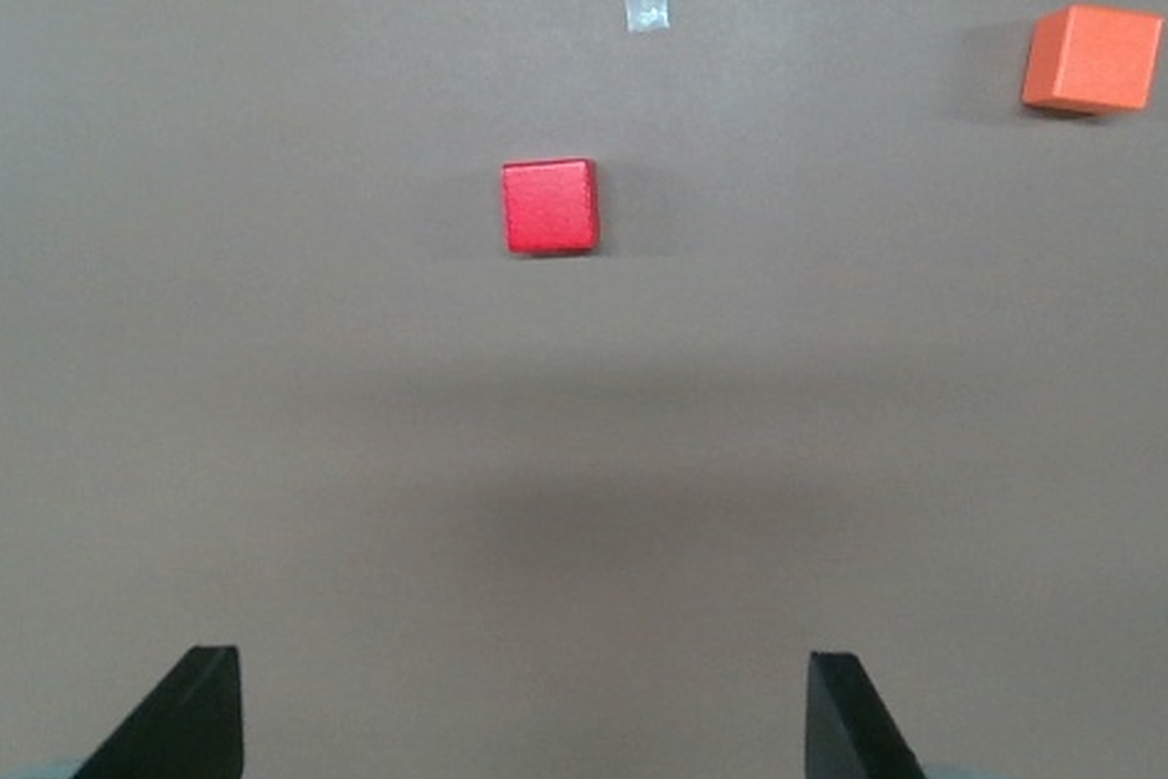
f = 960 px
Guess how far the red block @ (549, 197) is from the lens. 53.1 cm
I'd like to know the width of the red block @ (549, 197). 5.1 cm
